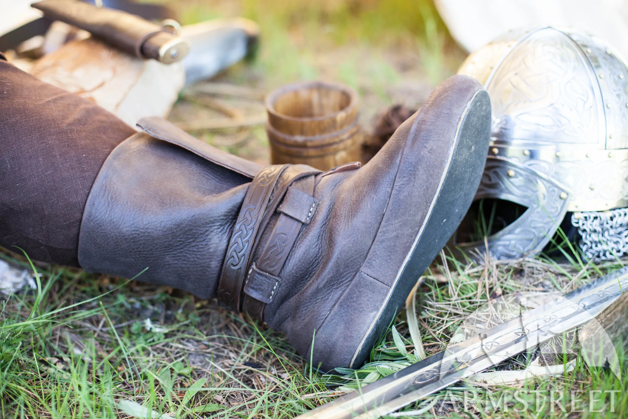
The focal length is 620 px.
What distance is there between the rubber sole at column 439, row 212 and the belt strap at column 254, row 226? 15.6 cm.
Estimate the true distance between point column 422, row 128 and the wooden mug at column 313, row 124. 19.1 cm.
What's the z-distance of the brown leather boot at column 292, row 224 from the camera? 52.7 cm.
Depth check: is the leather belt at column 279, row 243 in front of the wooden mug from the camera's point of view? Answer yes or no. Yes.
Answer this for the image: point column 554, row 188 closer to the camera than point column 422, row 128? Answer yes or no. No.
